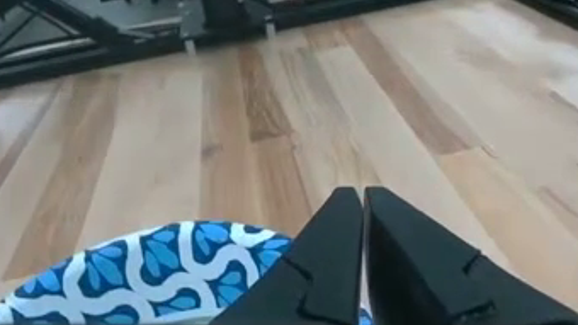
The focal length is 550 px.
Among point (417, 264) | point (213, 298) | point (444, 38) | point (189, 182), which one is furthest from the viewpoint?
point (444, 38)

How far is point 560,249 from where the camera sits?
309 millimetres

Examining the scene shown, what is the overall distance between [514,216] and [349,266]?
0.973 ft

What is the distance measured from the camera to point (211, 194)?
1.372 feet

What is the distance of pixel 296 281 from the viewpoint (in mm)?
69

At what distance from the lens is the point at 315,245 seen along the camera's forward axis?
7.9cm

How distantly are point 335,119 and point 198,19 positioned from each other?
345mm

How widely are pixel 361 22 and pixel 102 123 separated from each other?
1.132ft

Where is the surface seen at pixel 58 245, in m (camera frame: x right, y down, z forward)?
(-0.162, 0.058, 0.398)

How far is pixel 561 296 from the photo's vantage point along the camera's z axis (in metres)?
0.281

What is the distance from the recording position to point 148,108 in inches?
22.80

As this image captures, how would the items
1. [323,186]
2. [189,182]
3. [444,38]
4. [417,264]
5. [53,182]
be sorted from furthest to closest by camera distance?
[444,38] → [53,182] → [189,182] → [323,186] → [417,264]

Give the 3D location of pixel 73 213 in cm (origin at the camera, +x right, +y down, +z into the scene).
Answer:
(-16.4, 3.8, 42.9)

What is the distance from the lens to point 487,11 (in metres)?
0.658

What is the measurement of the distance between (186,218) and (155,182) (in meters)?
0.064

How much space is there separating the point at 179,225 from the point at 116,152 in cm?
26.4

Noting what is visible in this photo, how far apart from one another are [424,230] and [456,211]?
11.07 inches

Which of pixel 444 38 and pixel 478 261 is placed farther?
pixel 444 38

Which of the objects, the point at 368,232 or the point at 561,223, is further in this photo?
the point at 561,223

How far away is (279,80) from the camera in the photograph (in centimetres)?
58.2

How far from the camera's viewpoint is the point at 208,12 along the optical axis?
70.7 cm

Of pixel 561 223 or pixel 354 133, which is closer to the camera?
pixel 561 223

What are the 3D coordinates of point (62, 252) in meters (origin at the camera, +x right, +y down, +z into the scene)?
(-0.156, 0.061, 0.389)
